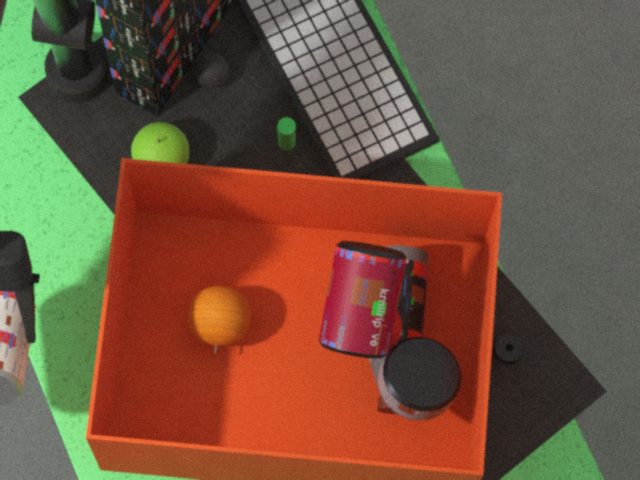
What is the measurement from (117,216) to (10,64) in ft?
1.07

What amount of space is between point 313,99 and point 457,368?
0.37m

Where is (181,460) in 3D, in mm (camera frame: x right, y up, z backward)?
(-143, -228, -2078)

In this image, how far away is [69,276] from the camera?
2240 mm

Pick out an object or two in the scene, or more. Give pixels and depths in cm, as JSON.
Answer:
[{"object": "can", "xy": [362, 299], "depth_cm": 203.7}]

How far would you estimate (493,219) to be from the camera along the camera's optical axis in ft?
6.99

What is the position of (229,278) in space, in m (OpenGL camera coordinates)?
(-0.101, -0.043, -2.239)

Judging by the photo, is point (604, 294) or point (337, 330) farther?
point (604, 294)

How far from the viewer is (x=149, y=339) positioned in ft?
7.27

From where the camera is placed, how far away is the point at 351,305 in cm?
203.9

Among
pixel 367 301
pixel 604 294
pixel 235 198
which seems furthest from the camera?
pixel 604 294

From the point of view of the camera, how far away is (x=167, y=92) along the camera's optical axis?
89.80 inches

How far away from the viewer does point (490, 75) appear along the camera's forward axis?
129.01 inches

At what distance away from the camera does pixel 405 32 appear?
10.818 feet

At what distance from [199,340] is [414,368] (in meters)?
0.26

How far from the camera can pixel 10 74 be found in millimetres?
2311

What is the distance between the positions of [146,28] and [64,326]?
36.4 centimetres

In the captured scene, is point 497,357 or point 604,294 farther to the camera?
point 604,294
